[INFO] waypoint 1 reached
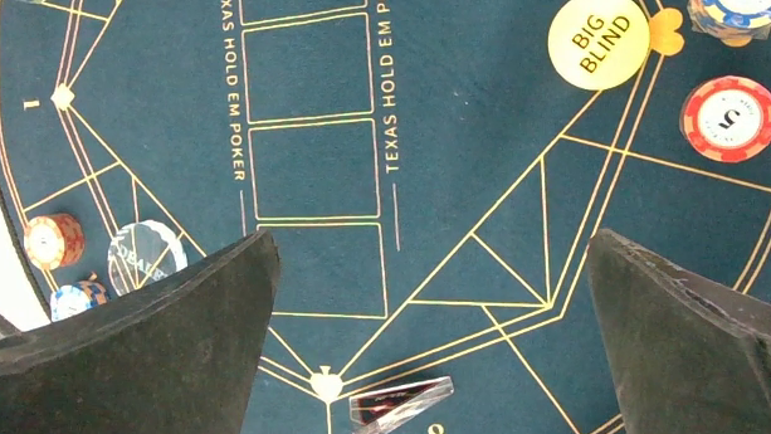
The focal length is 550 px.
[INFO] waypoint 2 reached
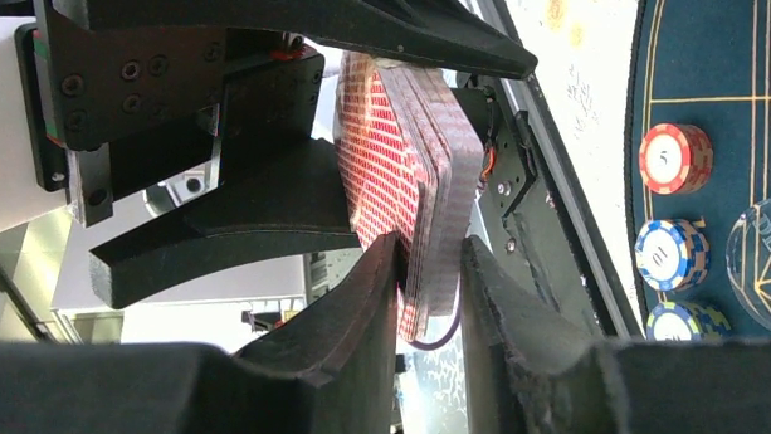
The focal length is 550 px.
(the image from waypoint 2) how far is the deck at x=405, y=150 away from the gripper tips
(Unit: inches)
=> 1.2
